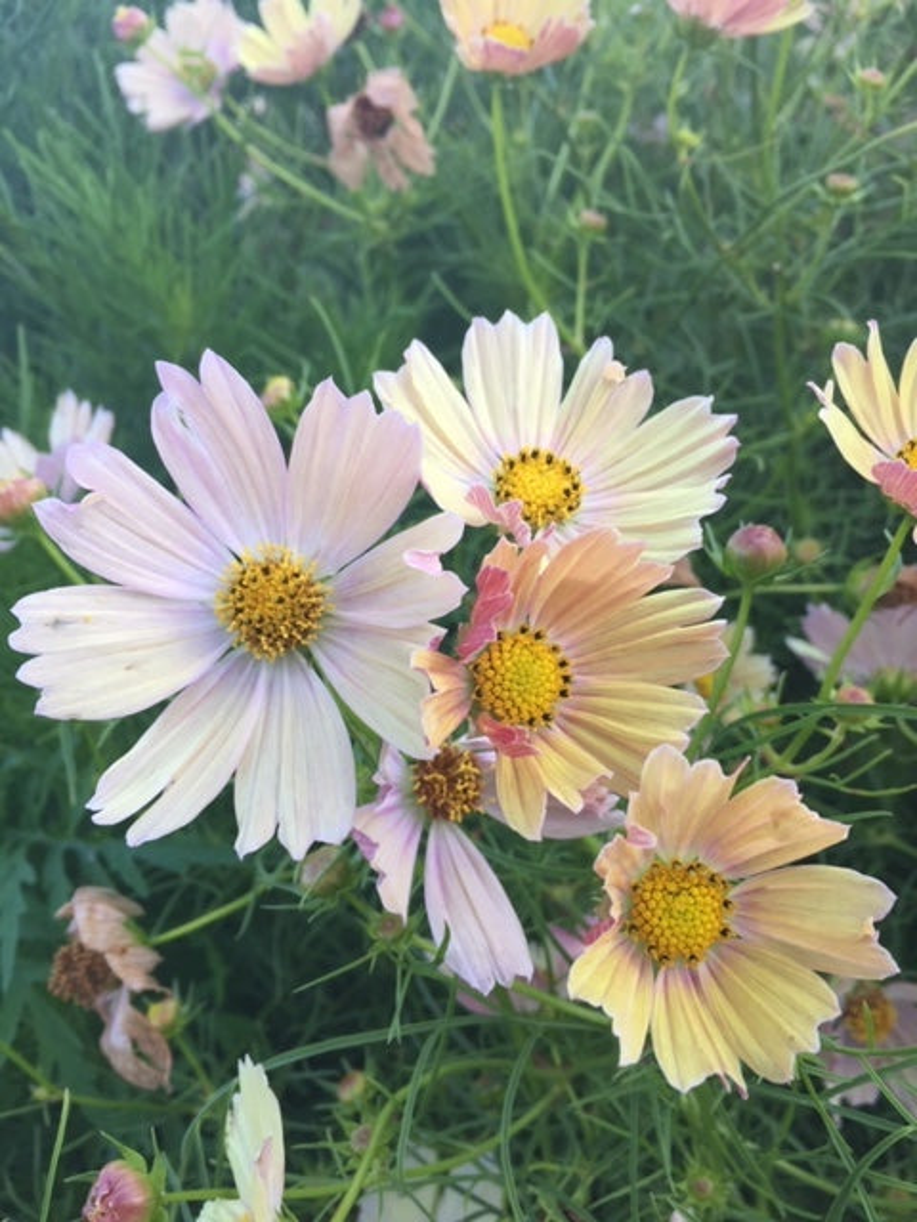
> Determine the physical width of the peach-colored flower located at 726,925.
5.0 cm.
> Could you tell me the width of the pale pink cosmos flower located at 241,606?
7.2 cm.
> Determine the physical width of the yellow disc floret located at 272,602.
1.7 cm.
